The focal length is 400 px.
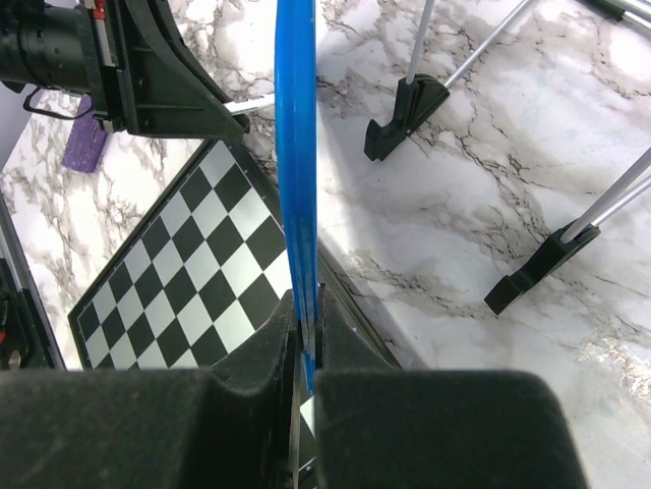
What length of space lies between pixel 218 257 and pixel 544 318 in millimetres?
268

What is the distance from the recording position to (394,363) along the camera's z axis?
0.931 ft

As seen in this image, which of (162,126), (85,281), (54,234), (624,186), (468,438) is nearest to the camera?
(468,438)

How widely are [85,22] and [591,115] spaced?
33.1 centimetres

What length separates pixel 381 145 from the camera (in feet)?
1.01

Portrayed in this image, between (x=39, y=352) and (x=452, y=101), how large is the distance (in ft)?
1.94

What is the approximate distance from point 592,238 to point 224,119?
0.27 meters

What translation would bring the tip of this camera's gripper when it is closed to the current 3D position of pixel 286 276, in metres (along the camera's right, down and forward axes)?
(-0.028, 0.005, 0.178)

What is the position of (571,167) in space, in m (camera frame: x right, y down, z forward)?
(0.156, -0.051, 0.254)

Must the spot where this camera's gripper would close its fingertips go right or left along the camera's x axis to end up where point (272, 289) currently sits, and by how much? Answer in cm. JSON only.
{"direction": "left", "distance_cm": 4.1}

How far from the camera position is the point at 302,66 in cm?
6.8

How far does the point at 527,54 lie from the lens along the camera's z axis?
27.7 centimetres

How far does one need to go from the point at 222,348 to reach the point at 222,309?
0.04m

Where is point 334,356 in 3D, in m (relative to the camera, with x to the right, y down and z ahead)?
(0.001, 0.023, 0.085)

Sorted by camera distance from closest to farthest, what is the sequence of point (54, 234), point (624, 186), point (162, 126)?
1. point (624, 186)
2. point (162, 126)
3. point (54, 234)

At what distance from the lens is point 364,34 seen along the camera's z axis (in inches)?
13.76

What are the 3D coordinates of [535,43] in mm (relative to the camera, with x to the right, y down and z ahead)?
(145, -142, 276)

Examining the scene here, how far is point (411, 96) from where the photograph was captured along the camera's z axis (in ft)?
0.91

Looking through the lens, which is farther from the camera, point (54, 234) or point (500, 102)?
point (54, 234)

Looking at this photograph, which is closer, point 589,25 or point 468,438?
point 468,438

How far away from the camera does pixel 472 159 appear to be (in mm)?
286

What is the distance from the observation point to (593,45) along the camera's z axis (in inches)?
10.12

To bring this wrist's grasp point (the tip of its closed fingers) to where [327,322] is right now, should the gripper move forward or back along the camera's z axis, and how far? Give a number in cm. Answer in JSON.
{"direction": "back", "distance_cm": 4.0}

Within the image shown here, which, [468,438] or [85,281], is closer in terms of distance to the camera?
[468,438]

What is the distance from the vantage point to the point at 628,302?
0.749ft

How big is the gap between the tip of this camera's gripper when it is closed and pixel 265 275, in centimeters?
19.4

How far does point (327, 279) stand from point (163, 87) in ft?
0.62
